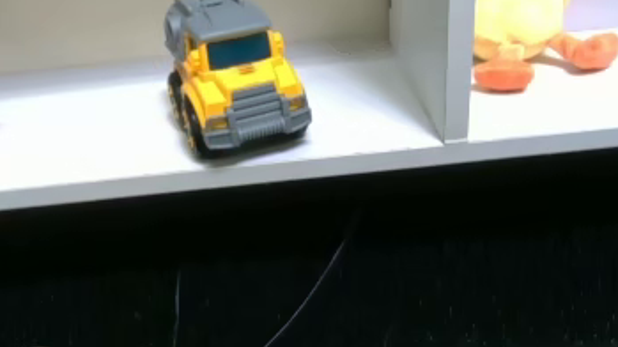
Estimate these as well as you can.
Question: Using depth, how far is the truck at <234, 73> from the surface at <32, 176> in metres?
Answer: 0.123 m

Question: please estimate depth for the surface at <301, 6>
Answer in metres.
Answer: 0.449 m

Question: From where this photo was taken, how far away is the truck at <234, 73> in metres?
Answer: 0.288 m

Question: Estimate the camera's range to the surface at <448, 333>. Answer in metres.
Answer: 0.304 m

Question: The surface at <32, 176> further away than the surface at <526, 185>?
Answer: no

